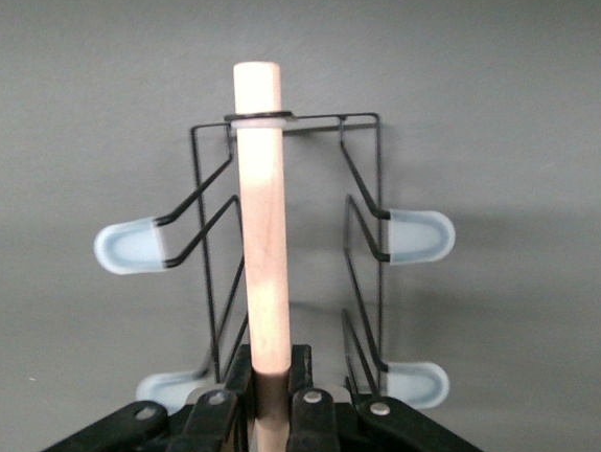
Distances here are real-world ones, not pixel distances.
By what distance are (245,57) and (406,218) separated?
228 millimetres

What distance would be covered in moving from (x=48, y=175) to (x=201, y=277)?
0.160m

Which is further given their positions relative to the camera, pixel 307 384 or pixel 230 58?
pixel 230 58

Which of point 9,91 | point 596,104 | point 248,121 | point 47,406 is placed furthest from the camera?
point 47,406

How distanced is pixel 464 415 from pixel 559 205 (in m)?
0.192

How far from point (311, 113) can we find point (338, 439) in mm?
263

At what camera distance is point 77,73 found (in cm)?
33.3

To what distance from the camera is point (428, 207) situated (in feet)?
1.048

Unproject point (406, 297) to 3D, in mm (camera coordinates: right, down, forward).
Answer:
(87, 59, 333)

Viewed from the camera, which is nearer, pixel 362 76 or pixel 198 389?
pixel 198 389

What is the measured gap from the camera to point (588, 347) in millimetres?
323

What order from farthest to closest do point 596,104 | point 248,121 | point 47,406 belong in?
point 47,406, point 596,104, point 248,121

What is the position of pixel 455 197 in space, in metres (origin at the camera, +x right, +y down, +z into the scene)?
(0.121, -0.022, 0.316)

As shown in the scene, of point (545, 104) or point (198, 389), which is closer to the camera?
point (198, 389)

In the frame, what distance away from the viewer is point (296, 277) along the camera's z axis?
341 mm

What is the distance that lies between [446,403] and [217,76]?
332 mm

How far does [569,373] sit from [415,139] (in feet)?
0.757

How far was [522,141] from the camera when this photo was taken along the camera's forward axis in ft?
0.996

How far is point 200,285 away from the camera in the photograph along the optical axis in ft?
1.155

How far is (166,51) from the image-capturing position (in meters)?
0.322

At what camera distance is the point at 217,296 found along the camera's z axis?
35.2 centimetres

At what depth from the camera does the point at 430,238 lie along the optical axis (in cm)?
14.6

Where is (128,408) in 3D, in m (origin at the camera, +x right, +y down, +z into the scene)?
(-0.049, 0.051, 0.112)
